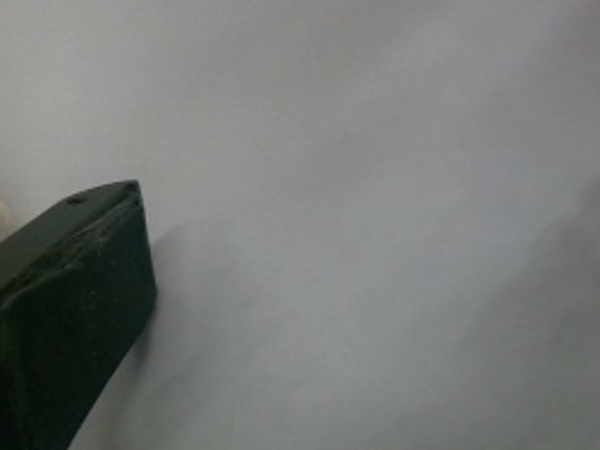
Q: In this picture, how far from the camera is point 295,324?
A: about 9.6 centimetres
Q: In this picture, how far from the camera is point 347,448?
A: about 8.7 centimetres
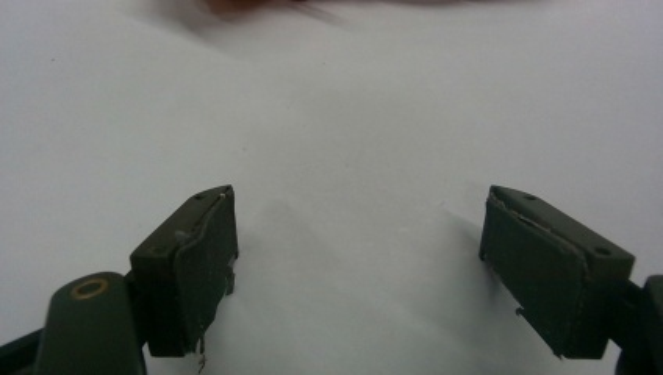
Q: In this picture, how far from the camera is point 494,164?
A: about 12.0 centimetres
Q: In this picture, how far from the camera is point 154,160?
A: about 12.0 centimetres
